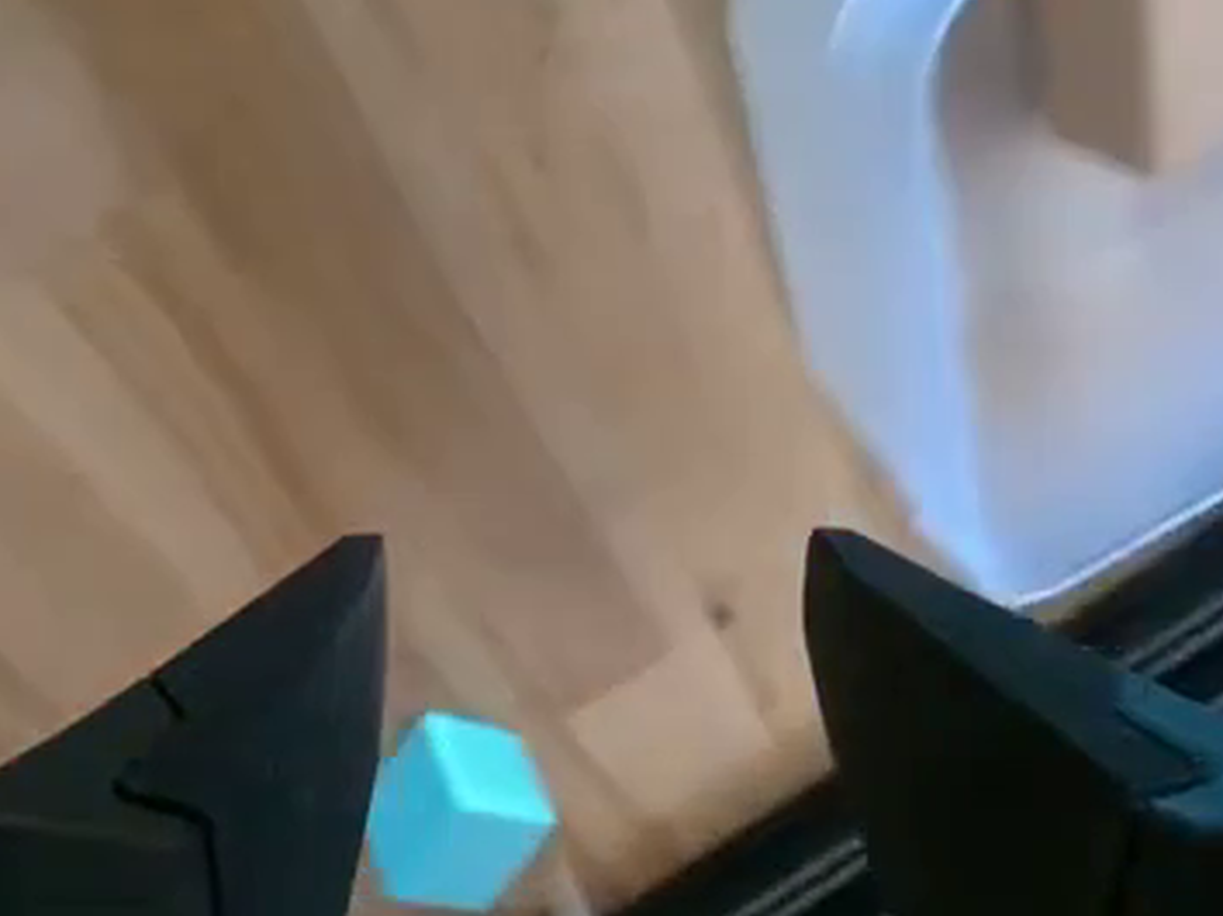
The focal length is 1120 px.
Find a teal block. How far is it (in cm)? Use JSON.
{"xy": [461, 817], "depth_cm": 24.2}
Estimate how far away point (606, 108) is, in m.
0.21
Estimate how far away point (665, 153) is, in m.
0.22
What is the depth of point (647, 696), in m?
0.30
